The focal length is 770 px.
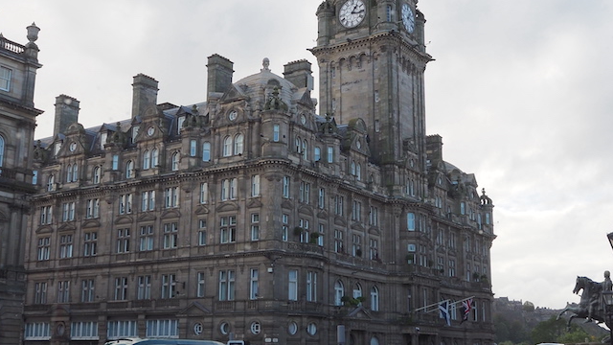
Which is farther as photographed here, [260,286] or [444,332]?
[444,332]

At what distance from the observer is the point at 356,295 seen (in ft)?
222

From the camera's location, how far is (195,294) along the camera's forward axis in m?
61.8

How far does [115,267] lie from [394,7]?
36418 mm

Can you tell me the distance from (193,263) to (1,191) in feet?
60.4

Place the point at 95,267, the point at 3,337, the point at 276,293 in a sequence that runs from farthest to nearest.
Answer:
the point at 95,267 > the point at 276,293 > the point at 3,337

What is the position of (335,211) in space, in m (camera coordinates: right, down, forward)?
(2.54, 3.38, 67.11)

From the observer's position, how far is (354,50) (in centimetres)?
7719

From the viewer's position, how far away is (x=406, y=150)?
7646cm

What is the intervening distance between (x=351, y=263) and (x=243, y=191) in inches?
505

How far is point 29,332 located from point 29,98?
29675 millimetres

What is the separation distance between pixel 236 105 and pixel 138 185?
11.9 m

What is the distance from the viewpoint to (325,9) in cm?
7991

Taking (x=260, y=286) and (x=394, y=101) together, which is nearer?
(x=260, y=286)

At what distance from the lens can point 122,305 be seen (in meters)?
65.3

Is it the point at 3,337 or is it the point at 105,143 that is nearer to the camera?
the point at 3,337

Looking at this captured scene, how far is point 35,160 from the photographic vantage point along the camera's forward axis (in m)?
76.5

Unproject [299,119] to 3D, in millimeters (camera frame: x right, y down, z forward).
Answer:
(-595, -4405, 63921)

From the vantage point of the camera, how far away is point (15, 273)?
4823 centimetres

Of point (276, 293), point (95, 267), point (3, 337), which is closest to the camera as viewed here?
point (3, 337)

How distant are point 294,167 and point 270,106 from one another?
16.9 feet

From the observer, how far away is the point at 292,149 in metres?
62.4

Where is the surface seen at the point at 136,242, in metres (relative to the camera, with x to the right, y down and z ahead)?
(-14.67, 6.08, 66.62)
